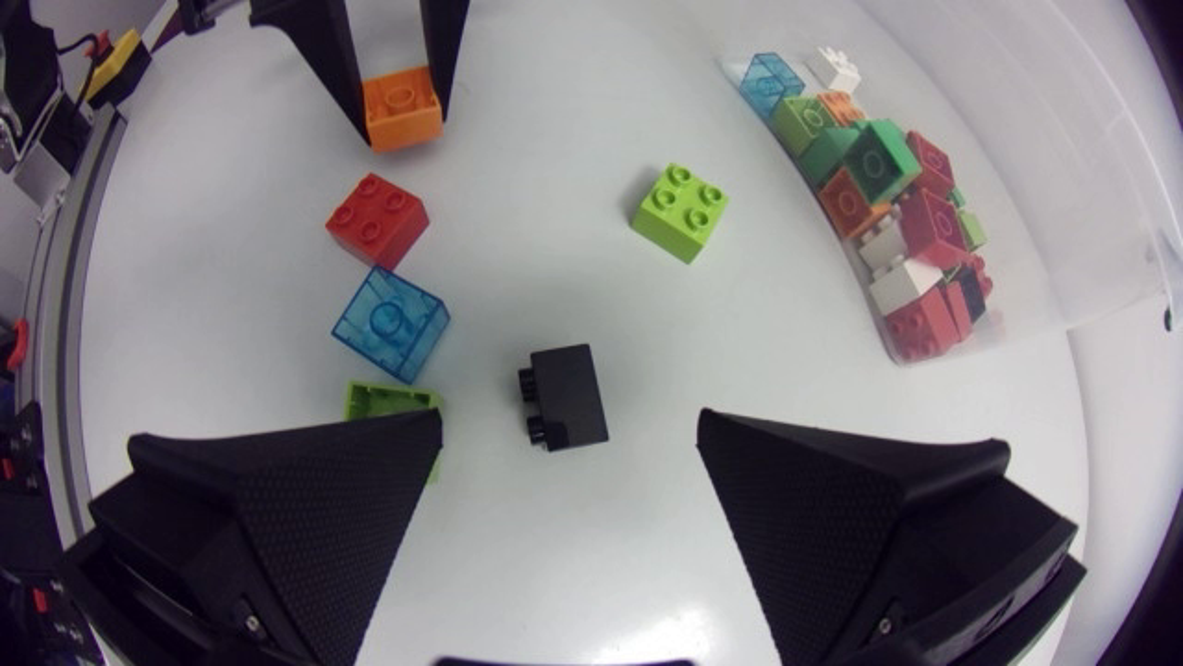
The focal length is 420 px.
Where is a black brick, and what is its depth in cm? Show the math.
Pixel: (564, 396)
Opposite edges: (553, 348), (570, 448)
Apparent size = sqrt((570 - 553)^2 + (448 - 348)^2) = 101 px
Physical size: about 3.1 cm
Distance = focal length * physical size / apparent size = 420 * 3.1 / 101 = 12.9 cm
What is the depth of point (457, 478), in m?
0.142
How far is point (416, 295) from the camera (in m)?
0.143
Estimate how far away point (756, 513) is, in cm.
7.3
